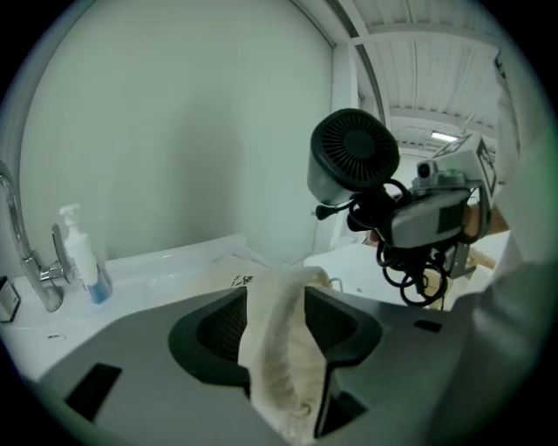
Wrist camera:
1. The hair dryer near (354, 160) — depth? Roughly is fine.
The camera is 9cm from the hair dryer near (354, 160).
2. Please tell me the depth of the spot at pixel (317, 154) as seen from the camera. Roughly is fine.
9cm or so.
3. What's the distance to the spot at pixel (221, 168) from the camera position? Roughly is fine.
43cm from the camera.
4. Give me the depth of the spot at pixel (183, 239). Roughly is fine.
40cm, roughly.
